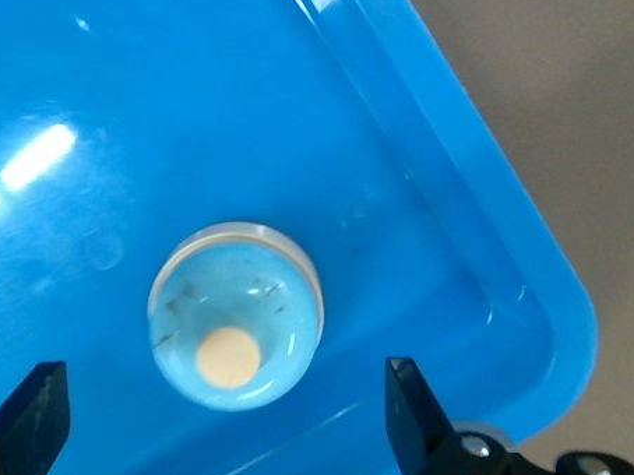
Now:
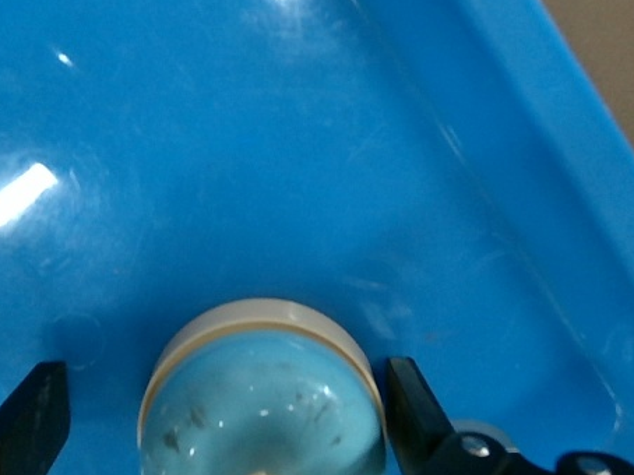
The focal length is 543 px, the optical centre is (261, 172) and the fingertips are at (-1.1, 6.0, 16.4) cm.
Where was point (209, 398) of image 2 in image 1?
[197, 282]
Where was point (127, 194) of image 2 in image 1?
[139, 145]
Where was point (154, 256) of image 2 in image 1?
[159, 190]
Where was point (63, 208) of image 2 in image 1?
[93, 154]
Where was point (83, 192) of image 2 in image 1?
[107, 142]
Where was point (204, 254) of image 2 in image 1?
[197, 190]
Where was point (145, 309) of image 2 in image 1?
[154, 227]
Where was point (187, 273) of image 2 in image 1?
[185, 202]
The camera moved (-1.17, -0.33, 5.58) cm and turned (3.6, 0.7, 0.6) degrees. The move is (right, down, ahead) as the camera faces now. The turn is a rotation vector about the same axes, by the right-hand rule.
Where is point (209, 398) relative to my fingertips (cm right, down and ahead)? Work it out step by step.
Same point in image 1: (197, 282)
Lens distortion: small
Corrected for the turn = (197, 282) rotated by (-3.6, -0.7, -0.6) degrees = (191, 319)
Shift in y = 319 - 398 = -79 px
Pixels from centre = 319 - 172 = 147 px
Depth = (focal length × move down - pixels from centre × move ahead) / shift = (543 × (-0.33) - 147 × 5.58) / (-79) = (-179.19 - 820.26) / (-79) = -999.45 / (-79) = 12.7 cm
Right of the camera = (x - centre x) × depth / focal length = (209 - 261) × 12.7 / 543 = -1.2 cm
Down from the camera = (y - centre y) × depth / focal length = (398 - 172) × 12.7 / 543 = 5.3 cm
Offset = (right, down, depth) - fingertips = (-1.2, 5.3, 12.7) - (-1.1, 6.0, 16.4) = (-0.1, -0.7, -3.7) cm
If I closed now, would that point be between the fingertips? maybe
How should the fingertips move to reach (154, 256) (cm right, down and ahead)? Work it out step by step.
Same point in image 1: (159, 190)
Lens distortion: small
Corrected for the turn = (159, 190) rotated by (-3.6, -0.7, -0.6) degrees = (152, 225)
Shift in y = 225 - 256 = -31 px
Pixels from centre = 225 - 172 = 53 px
Depth = (focal length × move down - pixels from centre × move ahead) / shift = (543 × (-0.33) - 53 × 5.58) / (-31) = (-179.19 - 295.74) / (-31) = -474.93 / (-31) = 15.3 cm
Right of the camera = (x - centre x) × depth / focal length = (154 - 261) × 15.3 / 543 = -3.0 cm
Down from the camera = (y - centre y) × depth / focal length = (256 - 172) × 15.3 / 543 = 2.4 cm
Offset = (right, down, depth) - fingertips = (-3.0, 2.4, 15.3) - (-1.1, 6.0, 16.4) = (-1.9, -3.6, -1.1) cm
If I closed now, would that point be between the fingertips? no
